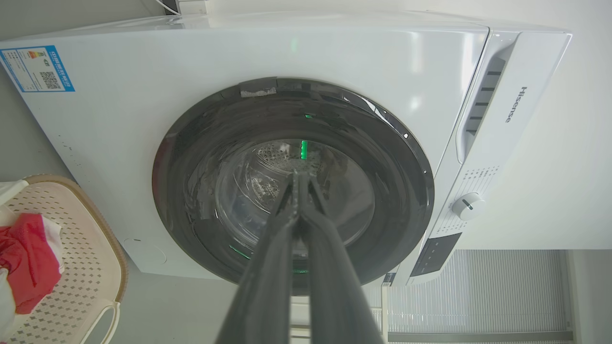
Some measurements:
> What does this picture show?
A gripper reaches toward the round door of a white Hisense front-loading washing machine, with a laundry basket holding red and white fabric beside it.
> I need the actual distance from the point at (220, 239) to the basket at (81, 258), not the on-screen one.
About 267 millimetres
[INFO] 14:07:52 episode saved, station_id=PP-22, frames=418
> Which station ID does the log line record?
The station ID is PP-22.
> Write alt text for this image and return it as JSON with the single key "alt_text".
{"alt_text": "Sideways view of a white front-loading washing machine with a dark round door, a gripper in front of it and a beige laundry basket nearby"}
